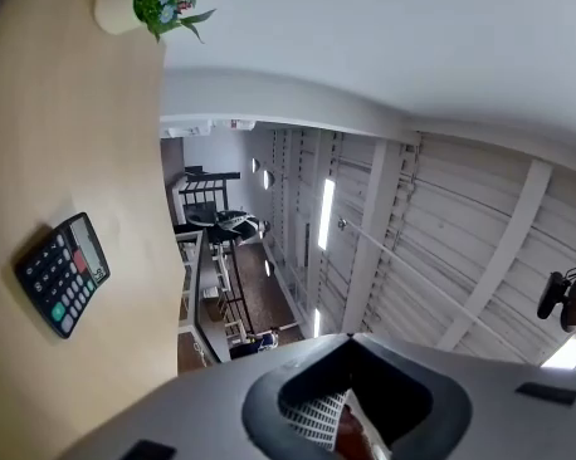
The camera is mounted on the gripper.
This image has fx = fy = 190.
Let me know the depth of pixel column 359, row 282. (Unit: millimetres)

Pixel column 359, row 282 sits about 2949mm away.

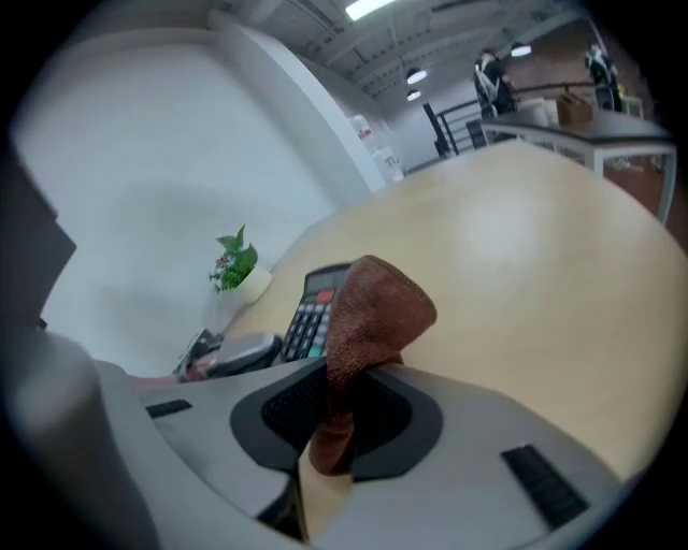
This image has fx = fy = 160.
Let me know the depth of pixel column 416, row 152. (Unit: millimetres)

Pixel column 416, row 152 sits about 4005mm away.

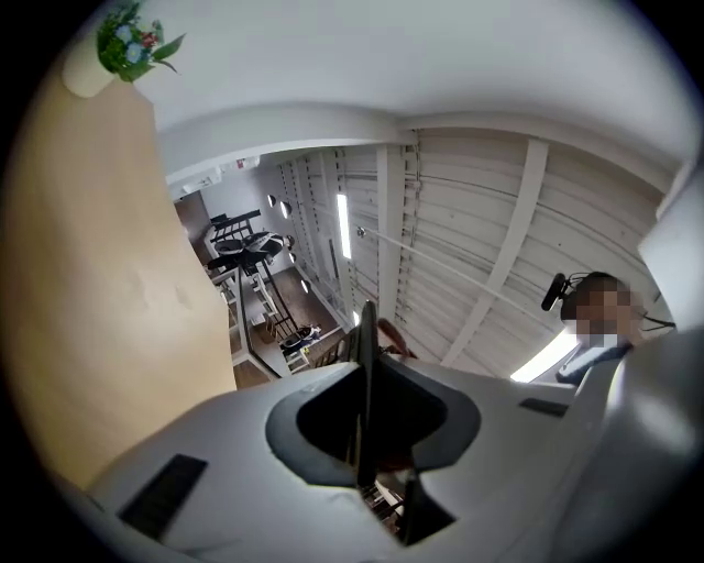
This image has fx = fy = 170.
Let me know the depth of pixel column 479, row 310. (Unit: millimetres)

Pixel column 479, row 310 sits about 1798mm away.

